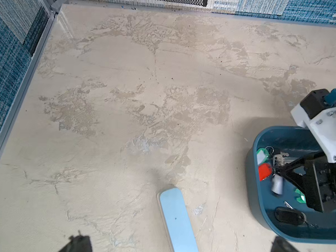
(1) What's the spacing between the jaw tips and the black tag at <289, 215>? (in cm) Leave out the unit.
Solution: 30.3
